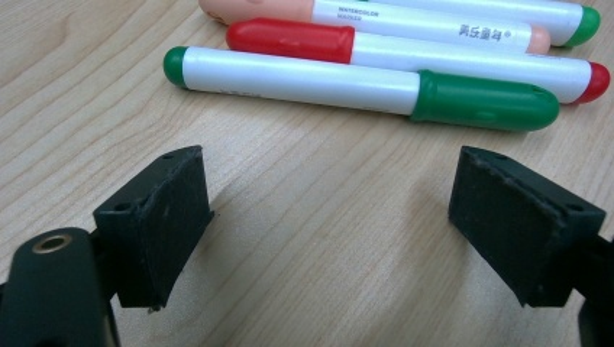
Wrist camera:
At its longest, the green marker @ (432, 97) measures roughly 13 cm.
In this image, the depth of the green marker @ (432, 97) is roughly 10 cm.
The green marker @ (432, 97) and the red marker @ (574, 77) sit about 5 cm from each other.
